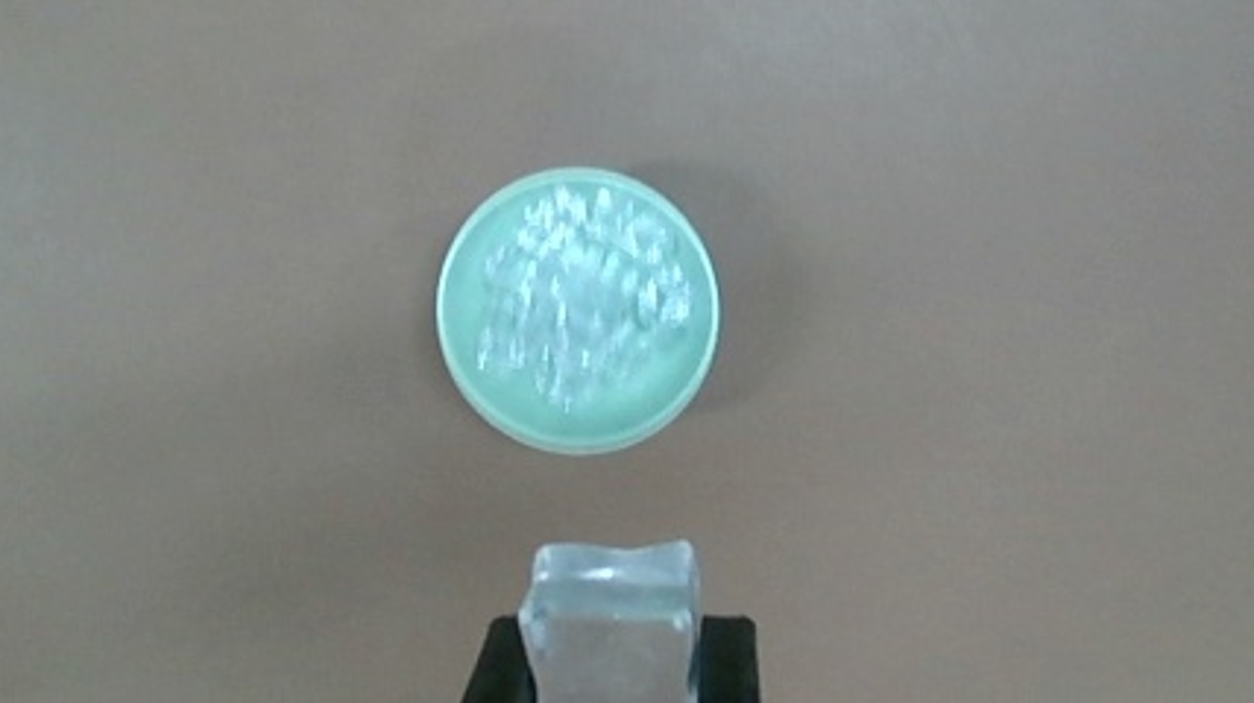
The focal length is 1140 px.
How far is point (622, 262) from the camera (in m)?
0.562
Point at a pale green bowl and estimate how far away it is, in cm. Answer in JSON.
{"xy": [625, 414], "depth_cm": 56.3}
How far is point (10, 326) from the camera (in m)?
0.594
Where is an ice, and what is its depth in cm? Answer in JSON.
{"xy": [607, 613], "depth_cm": 14.5}
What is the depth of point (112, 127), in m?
0.581
